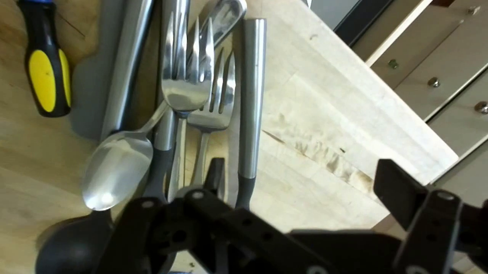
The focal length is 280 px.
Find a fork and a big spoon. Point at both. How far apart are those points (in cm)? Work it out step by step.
Fork: pixel (187, 90), depth: about 23.2 cm
Big spoon: pixel (119, 163), depth: about 23.5 cm
Gap across the image: about 8.4 cm
Depth gap = 23.5 - 23.2 = 0.3 cm
Straight-line distance = sqrt(gap across the image^2 + depth gap^2) = sqrt(8.4^2 + 0.3^2) = 8.4 cm
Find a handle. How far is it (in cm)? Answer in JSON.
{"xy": [46, 61], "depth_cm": 21.7}
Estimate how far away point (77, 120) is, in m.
0.263
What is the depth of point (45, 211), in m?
0.316
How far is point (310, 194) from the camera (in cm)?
36.9
